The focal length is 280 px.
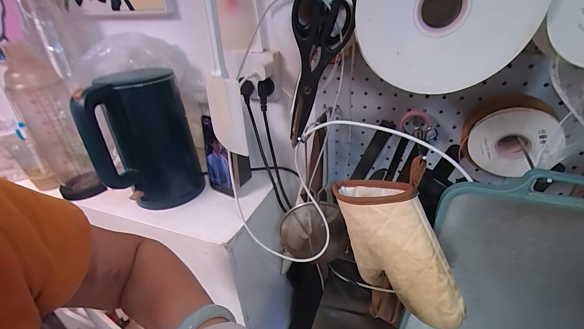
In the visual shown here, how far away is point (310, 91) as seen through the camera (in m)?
0.367

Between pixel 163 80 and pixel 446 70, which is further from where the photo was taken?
pixel 163 80

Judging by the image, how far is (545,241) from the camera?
321mm

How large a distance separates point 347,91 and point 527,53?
0.248 meters

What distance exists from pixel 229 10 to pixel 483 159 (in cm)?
42.7

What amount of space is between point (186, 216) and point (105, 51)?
1.186 ft

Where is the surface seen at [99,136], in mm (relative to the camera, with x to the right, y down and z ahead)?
(-300, -43, 437)

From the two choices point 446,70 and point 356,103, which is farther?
point 356,103

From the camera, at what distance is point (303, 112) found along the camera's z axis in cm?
38.3

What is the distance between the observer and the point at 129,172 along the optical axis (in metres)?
0.506

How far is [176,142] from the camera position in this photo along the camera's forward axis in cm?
54.6

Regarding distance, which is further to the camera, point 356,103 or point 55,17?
point 55,17

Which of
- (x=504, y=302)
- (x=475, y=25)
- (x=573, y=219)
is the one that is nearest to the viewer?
(x=475, y=25)

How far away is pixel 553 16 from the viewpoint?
0.228m

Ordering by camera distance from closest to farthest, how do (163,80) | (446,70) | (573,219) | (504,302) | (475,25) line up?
(475,25) → (446,70) → (573,219) → (504,302) → (163,80)

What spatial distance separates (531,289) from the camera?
14.51 inches

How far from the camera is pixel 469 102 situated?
44.5 centimetres

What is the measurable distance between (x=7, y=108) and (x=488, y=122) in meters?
1.444

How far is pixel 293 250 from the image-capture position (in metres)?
0.570

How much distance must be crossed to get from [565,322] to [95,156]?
721 millimetres

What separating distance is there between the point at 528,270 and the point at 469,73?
0.270m

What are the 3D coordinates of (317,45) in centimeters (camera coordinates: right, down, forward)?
(3.0, -14.4, 33.9)

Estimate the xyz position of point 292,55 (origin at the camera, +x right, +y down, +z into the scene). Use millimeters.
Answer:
(0, -196, 504)
